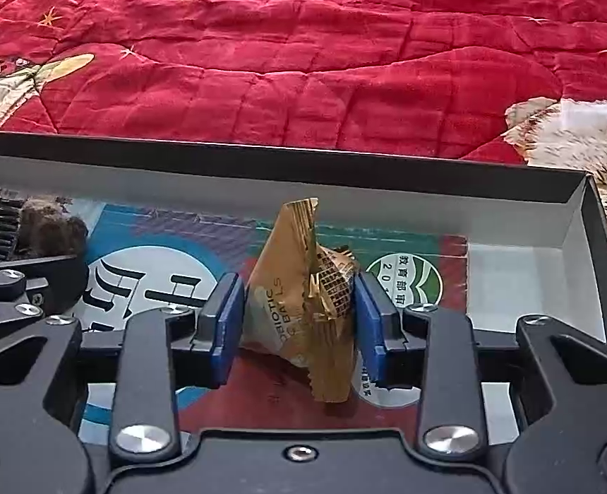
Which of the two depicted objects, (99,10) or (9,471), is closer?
(9,471)

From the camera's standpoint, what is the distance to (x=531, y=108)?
0.269 m

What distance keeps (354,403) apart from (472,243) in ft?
0.264

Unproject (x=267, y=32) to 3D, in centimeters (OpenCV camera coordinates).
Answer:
(-2.6, -14.9, 34.7)

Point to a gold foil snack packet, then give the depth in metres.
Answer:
(303, 300), 0.153 metres

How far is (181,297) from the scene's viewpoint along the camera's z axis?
0.198m

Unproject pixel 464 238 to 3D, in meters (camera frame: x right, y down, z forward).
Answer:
(0.064, -0.002, 0.202)

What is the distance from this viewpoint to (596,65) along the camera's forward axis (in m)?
0.290

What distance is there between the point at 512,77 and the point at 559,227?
14.0 centimetres

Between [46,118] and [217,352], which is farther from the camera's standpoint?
[46,118]

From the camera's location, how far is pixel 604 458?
5.2 cm

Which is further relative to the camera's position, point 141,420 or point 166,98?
point 166,98

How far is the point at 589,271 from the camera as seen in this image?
16.6 cm

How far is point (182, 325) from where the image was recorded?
9.6 centimetres

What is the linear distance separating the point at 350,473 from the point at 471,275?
14.8 cm

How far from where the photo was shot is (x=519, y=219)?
0.633 feet

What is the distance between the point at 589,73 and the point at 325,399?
26.3 cm

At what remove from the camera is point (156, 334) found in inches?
3.38

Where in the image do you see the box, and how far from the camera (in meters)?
[260,165], 0.207 meters
